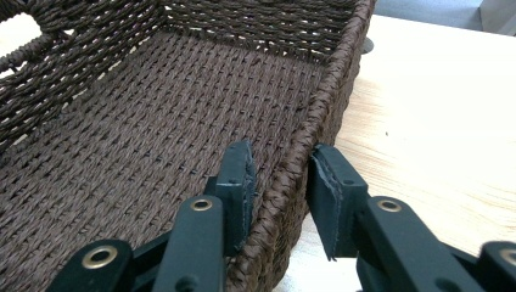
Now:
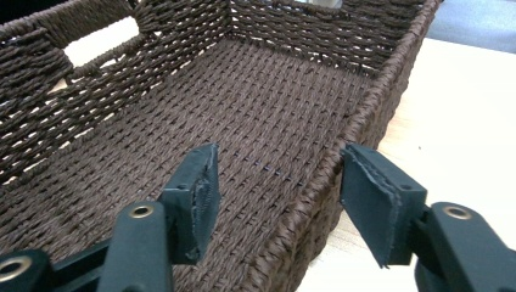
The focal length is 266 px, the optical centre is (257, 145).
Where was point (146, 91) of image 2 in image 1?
[68, 103]
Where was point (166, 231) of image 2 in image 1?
on the gripper
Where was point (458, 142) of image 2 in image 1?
[425, 124]
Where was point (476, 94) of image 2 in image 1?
[436, 70]
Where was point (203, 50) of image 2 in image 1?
[135, 47]
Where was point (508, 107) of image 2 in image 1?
[467, 82]
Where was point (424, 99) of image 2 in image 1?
[385, 80]
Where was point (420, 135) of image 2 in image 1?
[386, 121]
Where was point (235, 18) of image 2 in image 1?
[168, 7]
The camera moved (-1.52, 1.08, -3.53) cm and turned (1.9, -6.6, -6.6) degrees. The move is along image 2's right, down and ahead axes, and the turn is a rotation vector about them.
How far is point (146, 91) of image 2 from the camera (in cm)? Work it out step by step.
Same point in image 1: (68, 103)
Lens distortion: small
Corrected for the turn = (68, 103) rotated by (-1.9, 6.6, 6.6) degrees = (117, 96)
Shift in x = 117 - 146 = -29 px
Pixels from centre = 117 - 257 = -140 px
Depth = (focal length * move right - pixels from centre * move ahead) / shift = (266 * (-1.52) - (-140) * (-3.53)) / (-29) = (-404.32 - 494.2) / (-29) = -898.52 / (-29) = 31.0 cm
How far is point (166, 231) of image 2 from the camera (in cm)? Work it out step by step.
Same point in image 1: it moves with the camera, so can't triangulate
Estimated depth ≈ 6.0 cm
